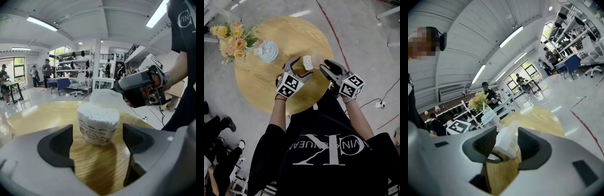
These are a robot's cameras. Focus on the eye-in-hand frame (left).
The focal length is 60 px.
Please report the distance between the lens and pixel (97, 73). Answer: The camera is 266 cm from pixel (97, 73).
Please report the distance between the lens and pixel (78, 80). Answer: The camera is 225 cm from pixel (78, 80).
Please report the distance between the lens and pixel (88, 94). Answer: The camera is 252 cm from pixel (88, 94).
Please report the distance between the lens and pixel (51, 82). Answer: The camera is 197 cm from pixel (51, 82).
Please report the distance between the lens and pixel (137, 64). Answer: The camera is 462 cm from pixel (137, 64).
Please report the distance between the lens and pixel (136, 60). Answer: The camera is 412 cm from pixel (136, 60).
